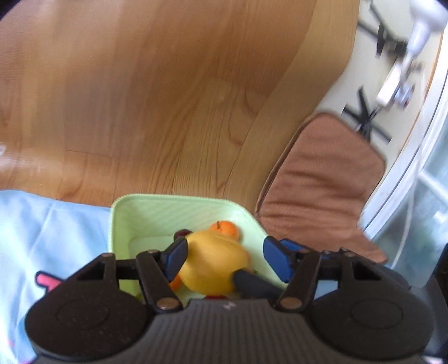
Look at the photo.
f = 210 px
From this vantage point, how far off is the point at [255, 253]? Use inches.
About 9.8 in
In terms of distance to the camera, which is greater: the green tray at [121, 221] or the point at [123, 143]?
The point at [123, 143]
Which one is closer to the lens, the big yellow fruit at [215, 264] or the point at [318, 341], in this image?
The point at [318, 341]
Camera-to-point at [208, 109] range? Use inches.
About 10.4 in
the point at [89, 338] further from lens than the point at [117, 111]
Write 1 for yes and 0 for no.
0
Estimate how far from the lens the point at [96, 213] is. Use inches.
About 9.1 in
